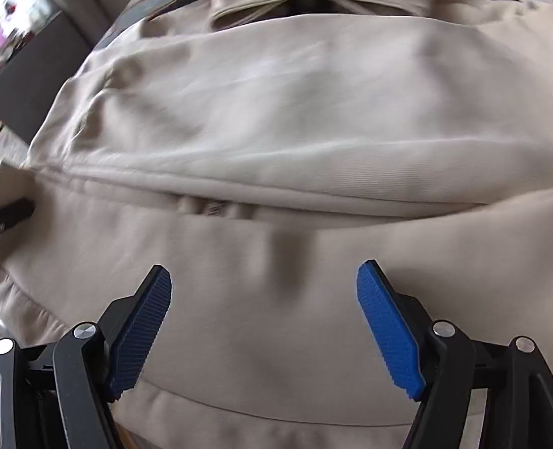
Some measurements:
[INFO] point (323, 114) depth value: 169 millimetres
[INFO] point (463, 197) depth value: 119 millimetres
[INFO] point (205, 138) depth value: 189 millimetres
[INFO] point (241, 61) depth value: 213 millimetres
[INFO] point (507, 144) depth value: 116 millimetres
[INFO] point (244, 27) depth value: 216 millimetres
